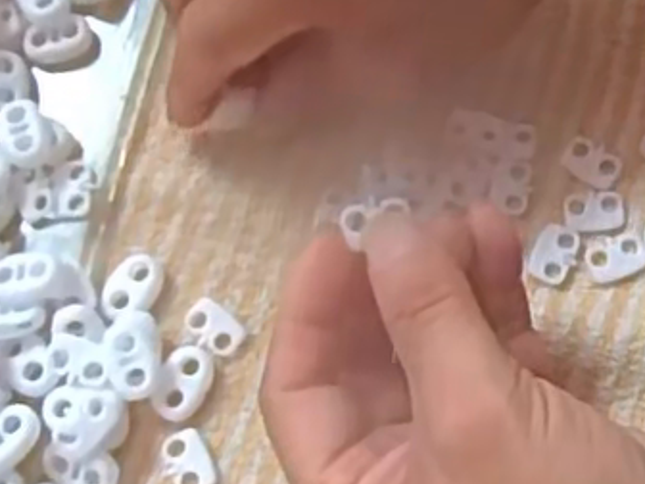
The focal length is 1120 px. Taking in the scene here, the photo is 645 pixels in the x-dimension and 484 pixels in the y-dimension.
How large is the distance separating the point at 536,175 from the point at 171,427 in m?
0.134

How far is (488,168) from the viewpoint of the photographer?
350mm

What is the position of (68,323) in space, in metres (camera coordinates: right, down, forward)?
(-0.073, 0.024, 0.330)

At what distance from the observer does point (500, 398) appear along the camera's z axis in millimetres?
241

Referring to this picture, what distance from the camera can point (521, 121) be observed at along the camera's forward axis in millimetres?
353

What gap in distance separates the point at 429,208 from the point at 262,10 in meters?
0.087

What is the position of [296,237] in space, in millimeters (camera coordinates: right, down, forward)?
(-8, -2, 349)

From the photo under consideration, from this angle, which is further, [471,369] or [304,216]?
[304,216]

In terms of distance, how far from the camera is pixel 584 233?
340mm

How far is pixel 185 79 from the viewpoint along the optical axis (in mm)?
324

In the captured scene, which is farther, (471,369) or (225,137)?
(225,137)

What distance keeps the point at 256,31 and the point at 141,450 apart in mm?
126

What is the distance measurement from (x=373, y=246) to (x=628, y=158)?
0.358ft

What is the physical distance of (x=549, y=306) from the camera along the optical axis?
1.094ft

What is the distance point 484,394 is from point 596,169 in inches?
5.02

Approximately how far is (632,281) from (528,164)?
4.8 centimetres

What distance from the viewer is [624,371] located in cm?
32.5

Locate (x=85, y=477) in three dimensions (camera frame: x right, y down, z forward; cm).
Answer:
(-6.7, 6.7, 32.4)

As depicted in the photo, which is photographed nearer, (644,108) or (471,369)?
(471,369)

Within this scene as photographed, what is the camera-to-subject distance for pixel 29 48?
0.365 m

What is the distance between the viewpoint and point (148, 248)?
0.352 meters
